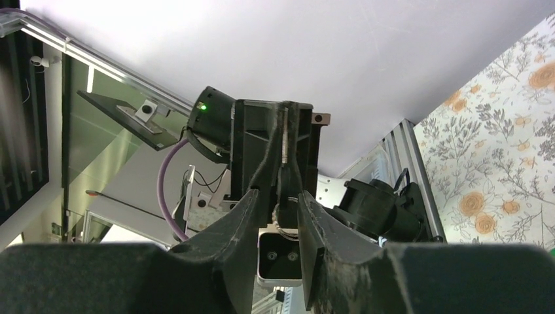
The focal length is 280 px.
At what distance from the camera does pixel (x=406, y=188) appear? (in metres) 0.558m
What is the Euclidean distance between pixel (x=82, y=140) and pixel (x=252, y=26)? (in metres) 3.328m
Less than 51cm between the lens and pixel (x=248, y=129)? yes
